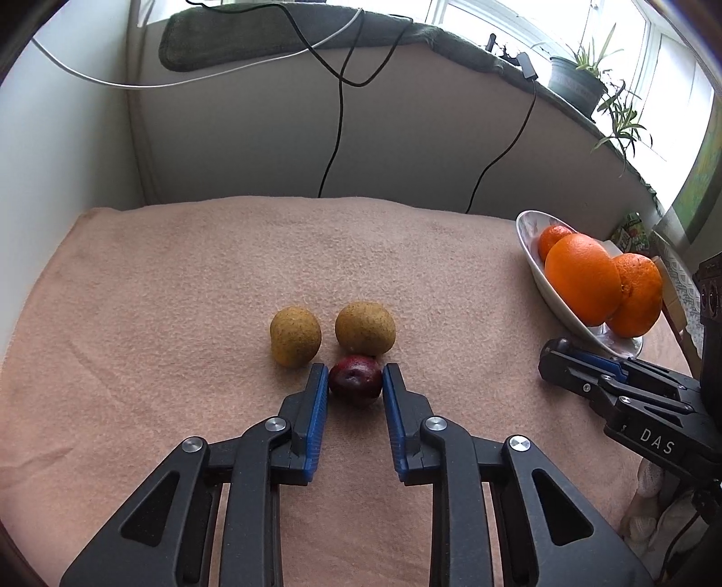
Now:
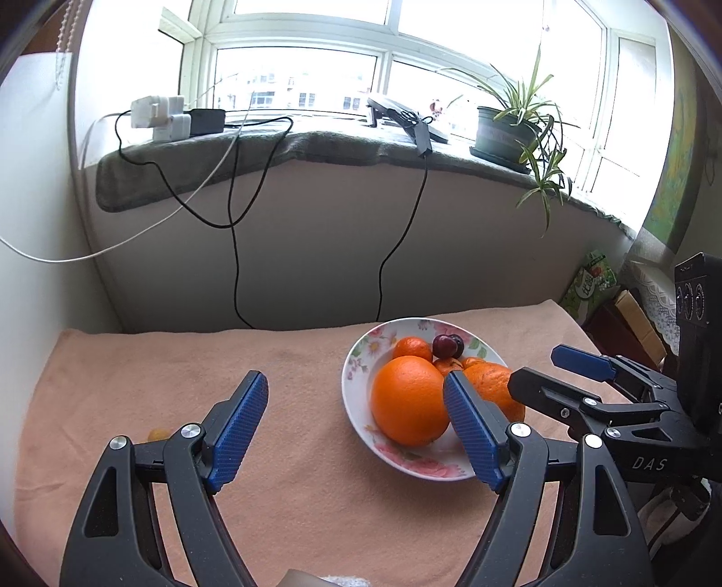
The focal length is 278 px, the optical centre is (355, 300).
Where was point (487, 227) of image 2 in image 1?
[562, 162]
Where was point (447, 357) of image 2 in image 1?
hidden
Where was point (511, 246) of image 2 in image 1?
[575, 186]
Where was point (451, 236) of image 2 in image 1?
[536, 161]
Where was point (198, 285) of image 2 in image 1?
[277, 165]
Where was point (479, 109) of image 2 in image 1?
[553, 58]
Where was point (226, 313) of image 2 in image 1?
hidden
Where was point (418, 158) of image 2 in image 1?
[524, 80]
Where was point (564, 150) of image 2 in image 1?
[635, 112]
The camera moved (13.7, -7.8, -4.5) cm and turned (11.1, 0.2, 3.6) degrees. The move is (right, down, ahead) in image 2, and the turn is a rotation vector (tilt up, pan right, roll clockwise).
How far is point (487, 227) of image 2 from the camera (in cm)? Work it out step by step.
In image 1: (562, 162)
Lens distortion: too large to triangulate
Depth ≈ 46.8 cm
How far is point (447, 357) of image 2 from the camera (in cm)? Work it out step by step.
In image 1: hidden, so can't triangulate
Depth ≈ 25.4 cm
